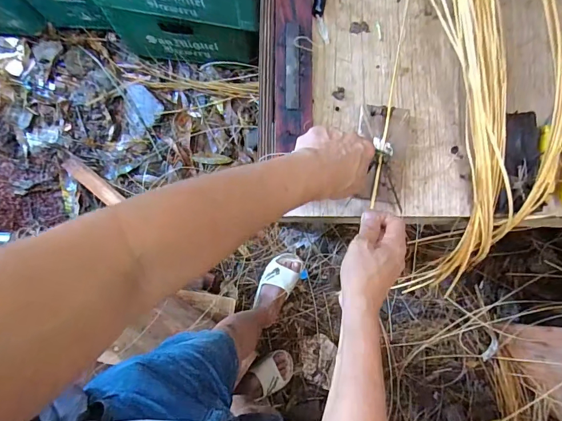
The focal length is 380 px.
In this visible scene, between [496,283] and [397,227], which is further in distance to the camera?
[496,283]

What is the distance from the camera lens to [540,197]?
44.7 cm

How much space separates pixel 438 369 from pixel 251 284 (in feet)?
2.055

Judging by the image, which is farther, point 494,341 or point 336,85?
point 494,341

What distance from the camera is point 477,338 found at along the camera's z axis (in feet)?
3.777

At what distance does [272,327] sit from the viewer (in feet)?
3.999

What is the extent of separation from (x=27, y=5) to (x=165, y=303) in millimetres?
1031

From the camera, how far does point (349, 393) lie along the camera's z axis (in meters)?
0.348

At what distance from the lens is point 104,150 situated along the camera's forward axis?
1.292 m

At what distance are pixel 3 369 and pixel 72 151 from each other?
131.7cm

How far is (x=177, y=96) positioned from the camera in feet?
4.228

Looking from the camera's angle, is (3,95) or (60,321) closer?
(60,321)

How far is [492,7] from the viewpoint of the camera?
0.456 metres

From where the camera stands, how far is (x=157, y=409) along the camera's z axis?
44.2 centimetres

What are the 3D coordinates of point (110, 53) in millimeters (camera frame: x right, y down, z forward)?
(-583, -538, 1315)

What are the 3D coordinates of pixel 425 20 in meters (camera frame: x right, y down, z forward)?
(0.198, -0.262, 0.527)

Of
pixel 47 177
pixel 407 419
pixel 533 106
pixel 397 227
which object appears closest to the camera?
pixel 397 227

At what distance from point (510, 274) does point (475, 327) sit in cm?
20.9

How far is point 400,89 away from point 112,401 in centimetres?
52.8

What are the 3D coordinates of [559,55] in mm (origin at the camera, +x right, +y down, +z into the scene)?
(305, -170, 420)

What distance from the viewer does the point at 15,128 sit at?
1300 mm

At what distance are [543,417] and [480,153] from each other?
3.307ft

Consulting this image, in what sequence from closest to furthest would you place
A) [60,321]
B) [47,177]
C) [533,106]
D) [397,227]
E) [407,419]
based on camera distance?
[60,321], [397,227], [533,106], [407,419], [47,177]
